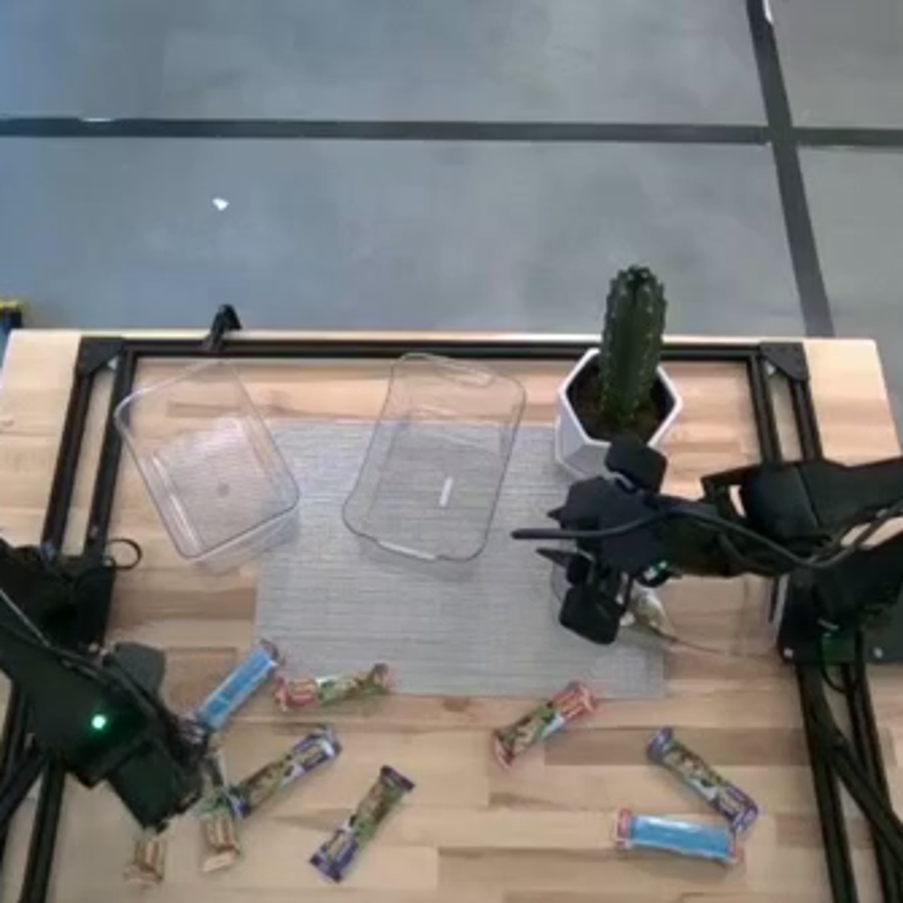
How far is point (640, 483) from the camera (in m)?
0.795
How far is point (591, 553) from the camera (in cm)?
71.3
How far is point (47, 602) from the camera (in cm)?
91.2
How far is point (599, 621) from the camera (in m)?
0.755
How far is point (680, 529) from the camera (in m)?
0.637
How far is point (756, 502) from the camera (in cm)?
66.4
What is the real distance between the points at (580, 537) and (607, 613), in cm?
8.7
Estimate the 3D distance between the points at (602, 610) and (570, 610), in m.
0.031
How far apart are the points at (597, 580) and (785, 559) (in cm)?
17.7
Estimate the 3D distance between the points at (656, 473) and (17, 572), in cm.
64.0
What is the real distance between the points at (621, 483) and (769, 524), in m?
0.167
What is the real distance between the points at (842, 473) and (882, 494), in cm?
3.3
